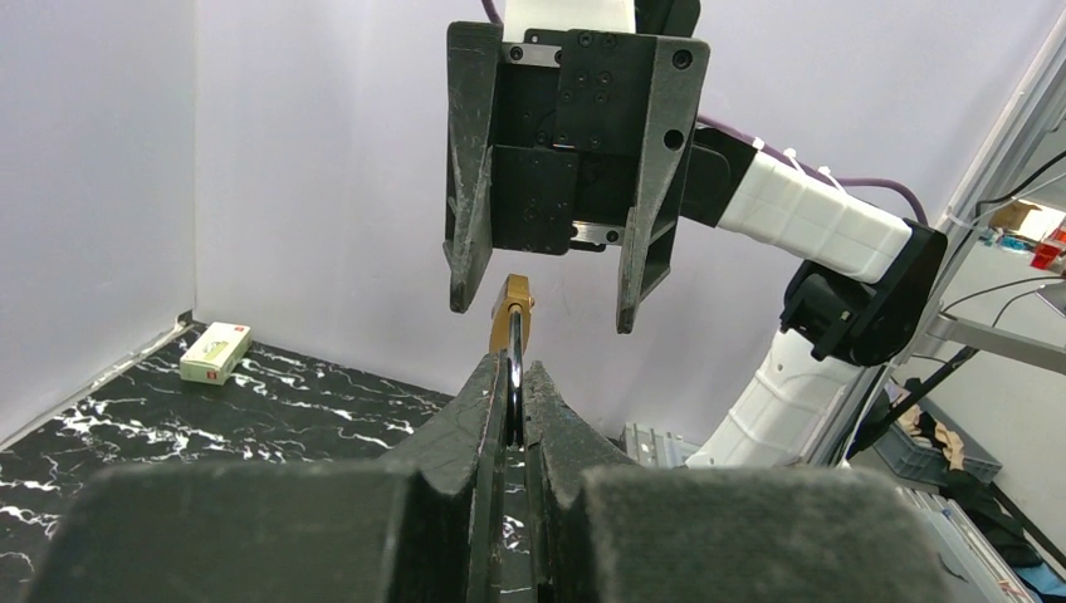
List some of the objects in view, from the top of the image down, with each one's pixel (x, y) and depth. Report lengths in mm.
small green white box: [214, 356]; 756 mm
gray plastic crate: [910, 460]; 2291 mm
black cloth: [1003, 533]; 1966 mm

